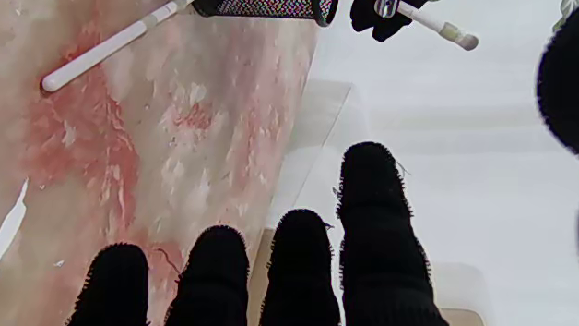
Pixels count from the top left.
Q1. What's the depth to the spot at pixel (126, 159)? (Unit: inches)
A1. 12.6 inches

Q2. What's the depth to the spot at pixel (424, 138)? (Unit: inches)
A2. 26.8 inches

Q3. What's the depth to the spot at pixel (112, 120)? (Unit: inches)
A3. 11.9 inches

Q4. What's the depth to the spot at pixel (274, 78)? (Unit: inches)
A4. 23.1 inches

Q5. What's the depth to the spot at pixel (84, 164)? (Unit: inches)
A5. 11.1 inches

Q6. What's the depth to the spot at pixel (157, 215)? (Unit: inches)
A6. 14.5 inches

